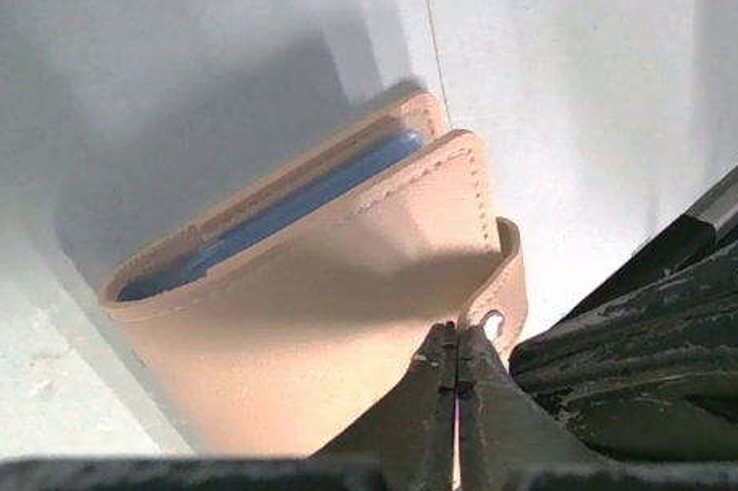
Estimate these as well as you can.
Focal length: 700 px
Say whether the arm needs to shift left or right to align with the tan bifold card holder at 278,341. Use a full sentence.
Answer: For alignment with the tan bifold card holder at 278,341, the direction of travel is left.
